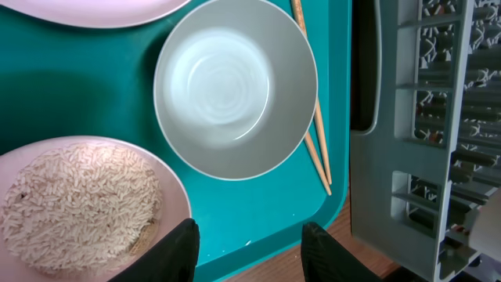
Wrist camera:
[request] Up or down relative to the camera picture to get the arm pointing at the teal tray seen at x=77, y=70?
[reply] up
[request] how far left-right is the round pale plate seen at x=14, y=160 relative to the hand
Report lengths in centimeters.
[reply] left: 12.5 centimetres
[request] How far should I advance the hand so its fingertips are level with the teal tray, in centimeters?
[reply] 9.5 centimetres
